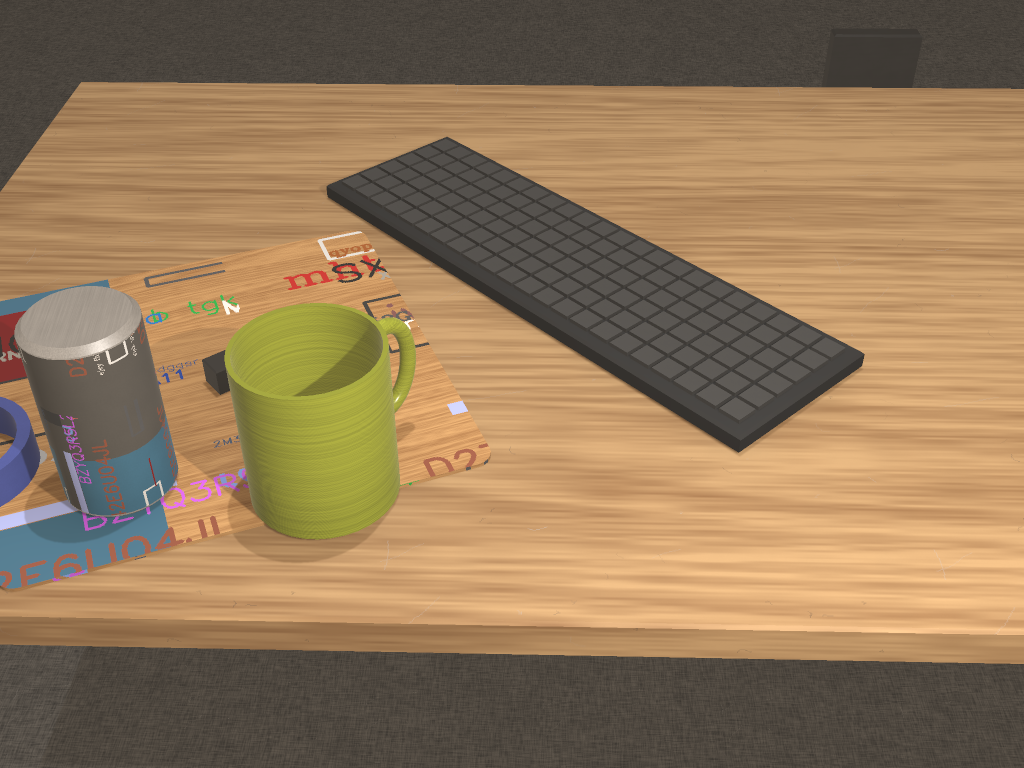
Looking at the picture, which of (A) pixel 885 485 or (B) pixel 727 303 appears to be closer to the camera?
(A) pixel 885 485

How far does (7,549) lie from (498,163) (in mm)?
515

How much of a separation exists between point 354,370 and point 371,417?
0.223 ft

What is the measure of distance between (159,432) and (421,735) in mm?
1115

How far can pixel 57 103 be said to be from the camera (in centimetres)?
332.2

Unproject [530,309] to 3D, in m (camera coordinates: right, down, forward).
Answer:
(0.013, -0.052, 0.844)

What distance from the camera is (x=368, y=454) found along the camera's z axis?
66.2 cm

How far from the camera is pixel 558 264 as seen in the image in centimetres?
88.2

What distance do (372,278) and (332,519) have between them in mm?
269

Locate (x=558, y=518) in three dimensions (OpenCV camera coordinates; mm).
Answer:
(27, 78, 698)

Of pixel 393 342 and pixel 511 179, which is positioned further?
pixel 511 179

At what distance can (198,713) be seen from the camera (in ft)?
5.66

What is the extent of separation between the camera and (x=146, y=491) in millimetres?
692

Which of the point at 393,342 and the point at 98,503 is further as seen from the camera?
the point at 393,342

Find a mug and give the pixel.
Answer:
(325, 437)

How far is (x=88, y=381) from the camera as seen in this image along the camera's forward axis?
633mm

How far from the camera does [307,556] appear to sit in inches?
26.60

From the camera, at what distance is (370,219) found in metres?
0.96
